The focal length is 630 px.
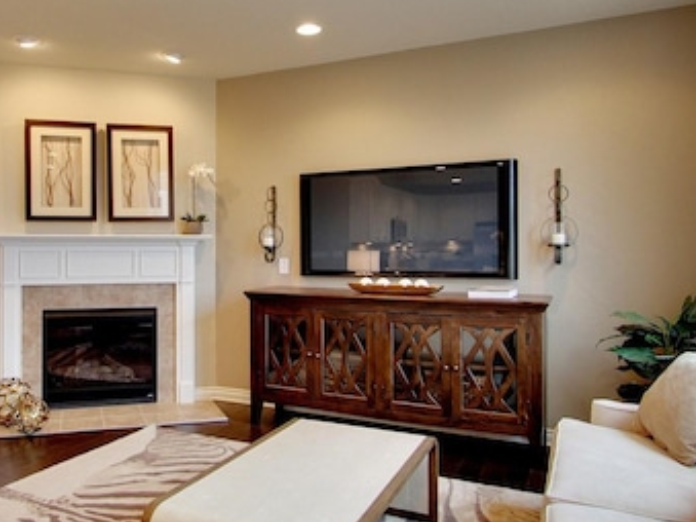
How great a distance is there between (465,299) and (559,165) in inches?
44.0

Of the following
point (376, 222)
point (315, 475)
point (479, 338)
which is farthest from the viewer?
point (376, 222)

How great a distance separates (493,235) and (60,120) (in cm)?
332

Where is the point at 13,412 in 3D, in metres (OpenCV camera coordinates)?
(-2.28, 1.03, 3.97)

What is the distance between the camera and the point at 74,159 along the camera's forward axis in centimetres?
473

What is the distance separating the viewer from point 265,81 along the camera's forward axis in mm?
5137

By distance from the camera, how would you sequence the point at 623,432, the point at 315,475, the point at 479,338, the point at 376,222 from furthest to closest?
the point at 376,222, the point at 479,338, the point at 623,432, the point at 315,475

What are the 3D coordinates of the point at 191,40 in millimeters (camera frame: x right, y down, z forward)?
(-1065, -1479, 4279)

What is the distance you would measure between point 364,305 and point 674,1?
2471mm

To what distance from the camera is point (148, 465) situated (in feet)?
11.2

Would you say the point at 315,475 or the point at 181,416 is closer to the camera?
the point at 315,475

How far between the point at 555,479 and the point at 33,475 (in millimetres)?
2599

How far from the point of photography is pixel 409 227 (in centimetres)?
464

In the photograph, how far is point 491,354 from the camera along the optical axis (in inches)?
155

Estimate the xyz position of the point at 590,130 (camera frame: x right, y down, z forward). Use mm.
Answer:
(1482, -800, 4343)

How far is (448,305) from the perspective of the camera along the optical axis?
4.02 meters

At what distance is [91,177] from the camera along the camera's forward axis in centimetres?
476

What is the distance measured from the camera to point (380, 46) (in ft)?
15.1

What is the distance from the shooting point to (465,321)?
4.00 m

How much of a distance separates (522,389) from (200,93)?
3355 millimetres

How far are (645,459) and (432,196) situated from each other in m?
2.46

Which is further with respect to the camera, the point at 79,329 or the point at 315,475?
the point at 79,329
